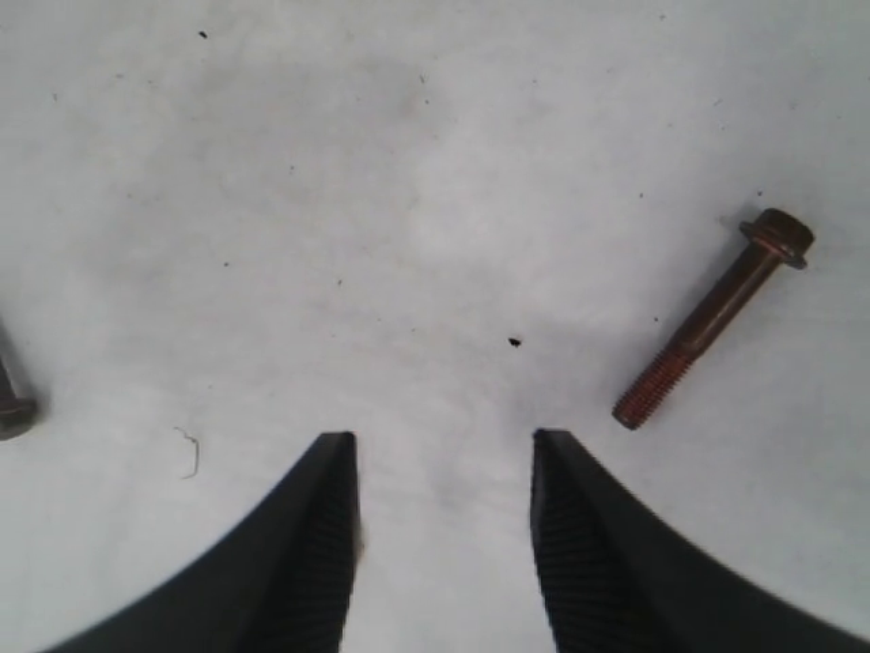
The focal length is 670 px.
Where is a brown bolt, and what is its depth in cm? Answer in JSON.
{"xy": [715, 316], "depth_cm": 19.0}
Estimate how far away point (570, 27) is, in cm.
21.4
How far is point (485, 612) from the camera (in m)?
0.22
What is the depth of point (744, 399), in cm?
20.0
